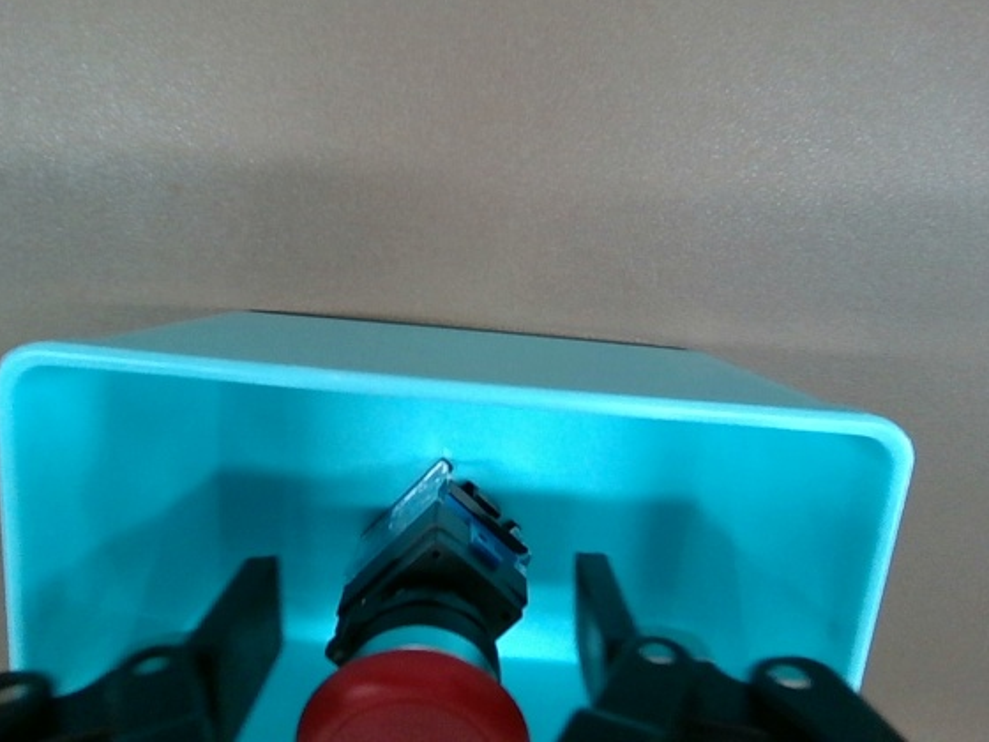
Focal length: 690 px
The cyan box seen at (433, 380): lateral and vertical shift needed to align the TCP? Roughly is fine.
0 centimeters to the right and 6 centimeters up, then it's aligned.
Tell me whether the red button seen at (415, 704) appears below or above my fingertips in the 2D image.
The red button seen at (415, 704) appears below the fingertips in the 2D image.
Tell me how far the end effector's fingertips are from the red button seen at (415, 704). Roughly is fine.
6 centimeters from the fingertips.
